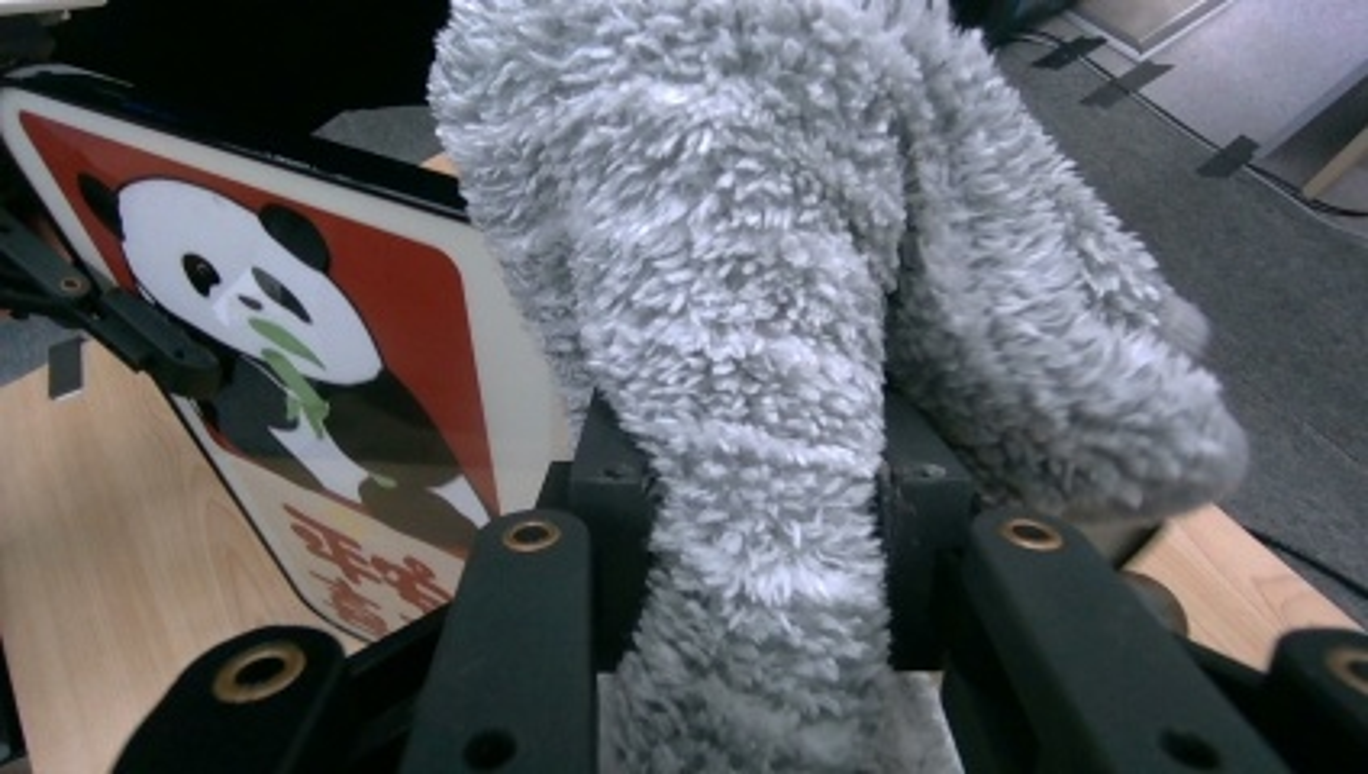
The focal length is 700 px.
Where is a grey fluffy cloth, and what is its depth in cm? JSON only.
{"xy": [792, 217], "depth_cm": 7.6}
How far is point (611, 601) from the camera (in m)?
0.079
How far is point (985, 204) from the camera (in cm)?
7.9
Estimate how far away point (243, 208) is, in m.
0.172
